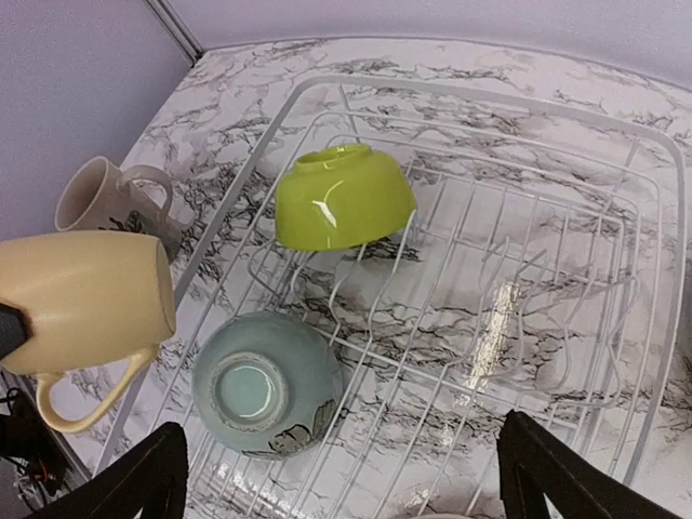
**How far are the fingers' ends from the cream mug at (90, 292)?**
14.0cm

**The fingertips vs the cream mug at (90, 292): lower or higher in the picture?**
lower

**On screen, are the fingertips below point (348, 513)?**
no

